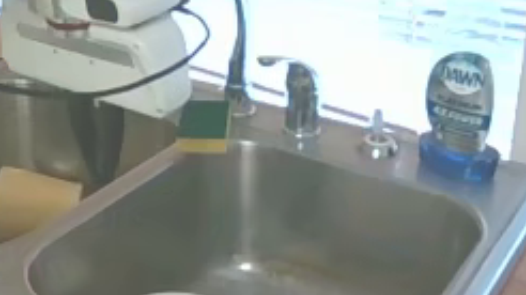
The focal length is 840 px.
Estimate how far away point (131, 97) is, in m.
0.69
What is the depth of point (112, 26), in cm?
65.0
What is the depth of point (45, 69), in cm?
75.1
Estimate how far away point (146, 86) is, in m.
0.67
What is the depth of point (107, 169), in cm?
77.1
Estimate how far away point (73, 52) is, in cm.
71.7
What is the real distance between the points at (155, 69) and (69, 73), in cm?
11.0
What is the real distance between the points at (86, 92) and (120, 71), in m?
0.07
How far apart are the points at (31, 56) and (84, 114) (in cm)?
7.2
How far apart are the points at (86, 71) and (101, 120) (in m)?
0.05
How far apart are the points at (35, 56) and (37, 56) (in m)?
0.003
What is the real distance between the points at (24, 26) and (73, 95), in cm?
7.5
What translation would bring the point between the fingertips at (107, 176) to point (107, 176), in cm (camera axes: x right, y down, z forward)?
0.2, -0.1, -1.3
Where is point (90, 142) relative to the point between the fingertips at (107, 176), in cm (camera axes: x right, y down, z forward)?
-1.3, -3.3, -2.4
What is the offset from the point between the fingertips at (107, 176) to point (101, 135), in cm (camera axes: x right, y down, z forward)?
-0.1, -3.9, -3.8
